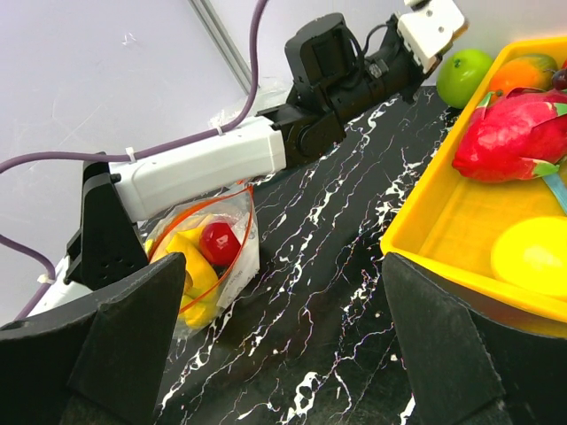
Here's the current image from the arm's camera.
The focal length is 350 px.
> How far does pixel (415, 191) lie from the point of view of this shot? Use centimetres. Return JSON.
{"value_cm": 38.1}
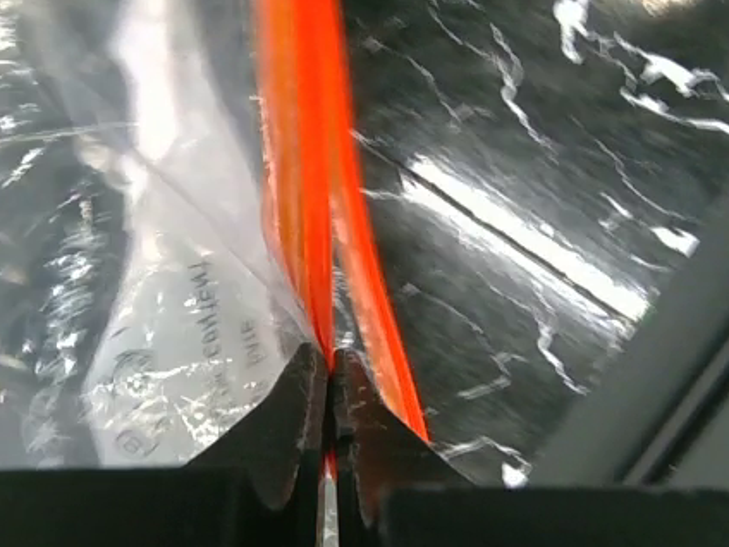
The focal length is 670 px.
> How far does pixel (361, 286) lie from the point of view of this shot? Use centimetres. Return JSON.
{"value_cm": 23.5}
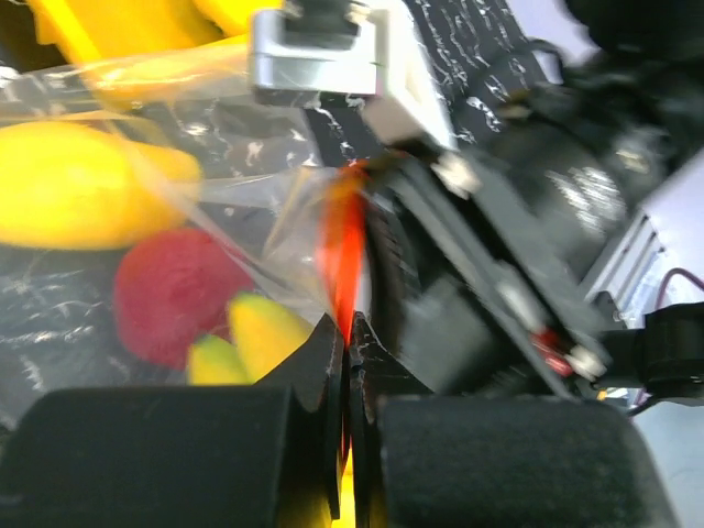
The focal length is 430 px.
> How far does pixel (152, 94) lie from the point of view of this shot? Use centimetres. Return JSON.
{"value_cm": 24.5}
